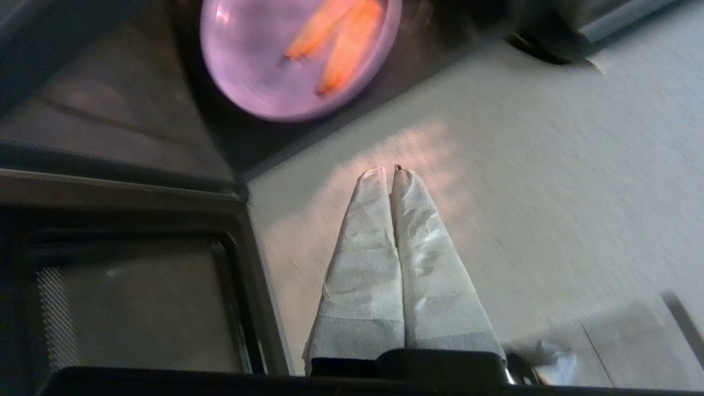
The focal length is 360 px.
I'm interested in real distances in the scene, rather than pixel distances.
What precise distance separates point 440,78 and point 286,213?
0.216 m

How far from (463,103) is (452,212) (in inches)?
4.13

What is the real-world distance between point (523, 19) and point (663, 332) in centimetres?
28.5

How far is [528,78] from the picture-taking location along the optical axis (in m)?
0.321

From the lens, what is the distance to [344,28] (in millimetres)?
330

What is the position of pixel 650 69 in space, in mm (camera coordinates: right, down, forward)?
(245, -108, 289)

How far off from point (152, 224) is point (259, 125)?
139mm

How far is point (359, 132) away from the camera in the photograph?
0.380 metres

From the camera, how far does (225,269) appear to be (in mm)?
363

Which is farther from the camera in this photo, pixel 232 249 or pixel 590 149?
pixel 232 249

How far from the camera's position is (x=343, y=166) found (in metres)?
0.385

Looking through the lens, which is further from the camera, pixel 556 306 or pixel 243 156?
pixel 243 156

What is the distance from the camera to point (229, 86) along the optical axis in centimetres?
35.9

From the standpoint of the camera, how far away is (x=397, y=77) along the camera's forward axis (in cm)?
32.0

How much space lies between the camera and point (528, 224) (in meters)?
0.318

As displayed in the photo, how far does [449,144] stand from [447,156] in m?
0.012

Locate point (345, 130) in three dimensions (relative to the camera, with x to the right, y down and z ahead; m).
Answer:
(-0.008, -0.074, 0.380)

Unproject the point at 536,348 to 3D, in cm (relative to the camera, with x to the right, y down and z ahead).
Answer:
(16.4, 13.3, 31.4)

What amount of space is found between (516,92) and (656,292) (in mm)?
203

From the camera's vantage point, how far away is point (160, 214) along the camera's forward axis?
310 millimetres
